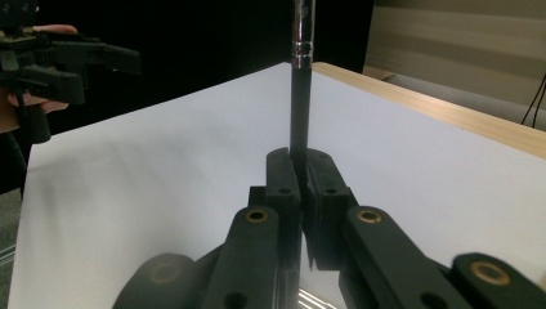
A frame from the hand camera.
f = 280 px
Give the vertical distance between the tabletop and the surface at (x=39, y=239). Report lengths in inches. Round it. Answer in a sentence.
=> Its height is 0 inches.
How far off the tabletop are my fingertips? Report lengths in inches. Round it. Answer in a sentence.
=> The tips are 5 inches up.
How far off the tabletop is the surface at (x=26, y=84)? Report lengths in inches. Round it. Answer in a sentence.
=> Its height is 6 inches.
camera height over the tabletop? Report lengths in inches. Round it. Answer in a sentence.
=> It's 8 inches up.
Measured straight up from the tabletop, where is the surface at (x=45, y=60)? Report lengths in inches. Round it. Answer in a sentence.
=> Its height is 6 inches.
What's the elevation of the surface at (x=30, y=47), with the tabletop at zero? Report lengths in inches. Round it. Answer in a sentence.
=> Its height is 6 inches.
